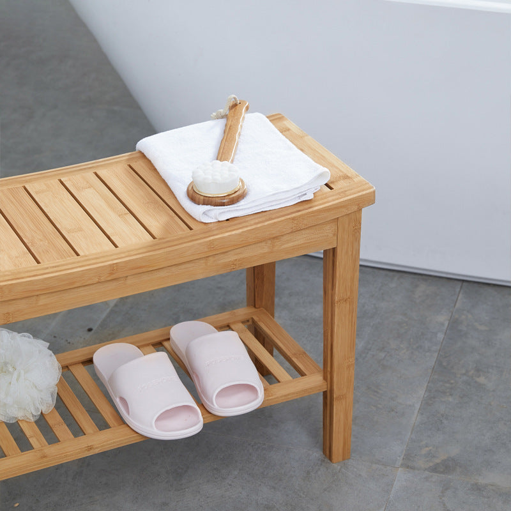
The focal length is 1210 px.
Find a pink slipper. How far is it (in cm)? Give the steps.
Location: (147, 392)
Opposite edges: (101, 347), (191, 434)
Size in pixels = √((191 - 101)² + (434 - 347)²) = 125 px
True size ≈ 18.8 cm
Distance from the camera = focal length · true size / size in pixels = 1210 · 18.8 / 125 = 182.0 cm
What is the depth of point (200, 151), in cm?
182.3
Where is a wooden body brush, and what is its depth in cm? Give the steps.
Location: (222, 168)
Opposite edges: (209, 204), (243, 101)
Size in pixels = √((243 - 209)² + (204 - 101)²) = 108 px
True size ≈ 15.3 cm
Distance from the camera = focal length · true size / size in pixels = 1210 · 15.3 / 108 = 171.4 cm
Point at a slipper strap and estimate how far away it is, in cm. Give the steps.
Location: (149, 388)
Opposite edges: (108, 380), (190, 396)
Size in pixels = √((190 - 108)² + (396 - 380)²) = 84 px
True size ≈ 12.5 cm
Distance from the camera = focal length · true size / size in pixels = 1210 · 12.5 / 84 = 180.1 cm
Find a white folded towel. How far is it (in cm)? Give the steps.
Location: (251, 161)
Opposite edges: (137, 147), (328, 178)
Size in pixels = √((328 - 137)² + (178 - 147)²) = 193 px
True size ≈ 28.7 cm
Distance from the camera = focal length · true size / size in pixels = 1210 · 28.7 / 193 = 179.9 cm
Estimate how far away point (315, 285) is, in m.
2.485
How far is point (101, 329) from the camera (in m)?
2.356
